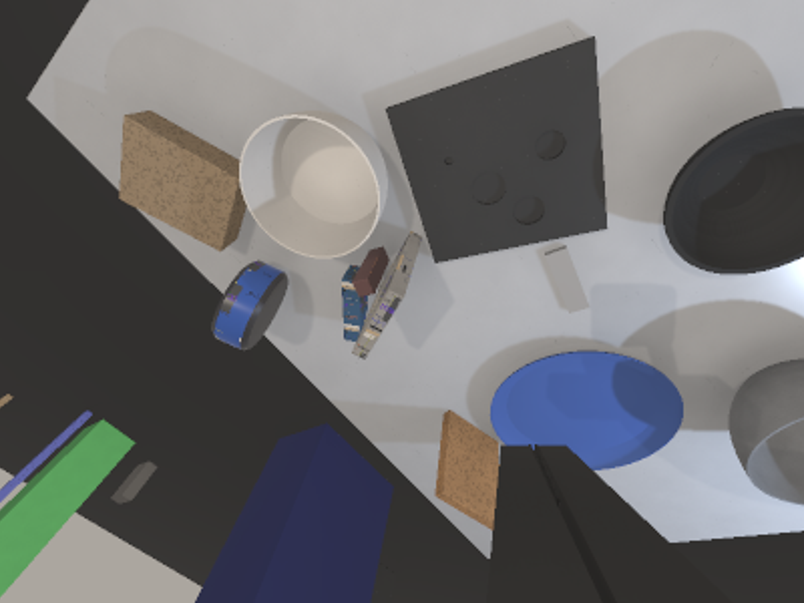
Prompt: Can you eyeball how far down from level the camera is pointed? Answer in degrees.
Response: 53

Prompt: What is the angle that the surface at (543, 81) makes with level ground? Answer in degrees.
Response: 0

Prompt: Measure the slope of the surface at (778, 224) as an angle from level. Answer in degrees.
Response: 46

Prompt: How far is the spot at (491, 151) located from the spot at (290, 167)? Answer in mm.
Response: 173

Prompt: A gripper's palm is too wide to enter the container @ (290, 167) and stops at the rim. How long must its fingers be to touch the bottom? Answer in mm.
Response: 52

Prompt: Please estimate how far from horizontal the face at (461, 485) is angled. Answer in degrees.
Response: 90

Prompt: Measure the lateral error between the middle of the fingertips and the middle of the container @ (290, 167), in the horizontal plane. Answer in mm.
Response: 141

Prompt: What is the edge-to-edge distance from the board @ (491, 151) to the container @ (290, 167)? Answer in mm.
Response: 14

